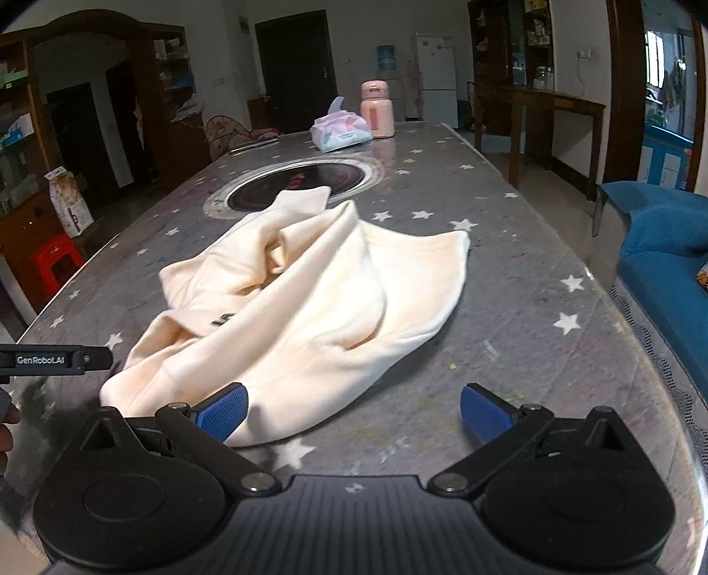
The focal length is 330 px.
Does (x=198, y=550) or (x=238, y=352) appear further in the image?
(x=238, y=352)

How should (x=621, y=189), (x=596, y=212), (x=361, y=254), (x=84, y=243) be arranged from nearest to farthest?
(x=361, y=254) → (x=621, y=189) → (x=596, y=212) → (x=84, y=243)

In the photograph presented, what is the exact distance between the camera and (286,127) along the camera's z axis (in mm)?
4312

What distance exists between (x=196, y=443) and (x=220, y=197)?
0.564 metres

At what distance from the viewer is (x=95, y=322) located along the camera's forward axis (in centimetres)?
28.4

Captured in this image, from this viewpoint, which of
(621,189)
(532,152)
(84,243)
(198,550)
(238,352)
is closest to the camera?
(198,550)

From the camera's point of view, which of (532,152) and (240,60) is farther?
(240,60)

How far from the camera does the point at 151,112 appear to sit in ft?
9.029

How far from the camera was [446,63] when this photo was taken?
3.343m

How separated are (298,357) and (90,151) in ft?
17.017

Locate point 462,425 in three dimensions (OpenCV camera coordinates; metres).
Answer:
(0.059, 0.065, 0.164)

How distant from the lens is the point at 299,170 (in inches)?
23.86

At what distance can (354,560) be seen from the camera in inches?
1.48

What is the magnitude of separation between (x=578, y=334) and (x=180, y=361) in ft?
0.858

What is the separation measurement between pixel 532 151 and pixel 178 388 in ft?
11.940

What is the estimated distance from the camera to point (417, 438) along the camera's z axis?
0.163 m

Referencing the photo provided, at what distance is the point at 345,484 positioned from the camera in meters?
0.056

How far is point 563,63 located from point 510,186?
269.7cm

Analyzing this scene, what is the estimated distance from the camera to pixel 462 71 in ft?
11.726

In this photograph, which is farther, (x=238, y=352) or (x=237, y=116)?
(x=237, y=116)

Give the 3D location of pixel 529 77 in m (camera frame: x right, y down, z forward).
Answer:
(1.758, -2.288, 2.343)

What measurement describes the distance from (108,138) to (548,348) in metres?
5.416

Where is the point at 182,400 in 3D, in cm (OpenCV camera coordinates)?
(-9.3, 5.2, 15.6)
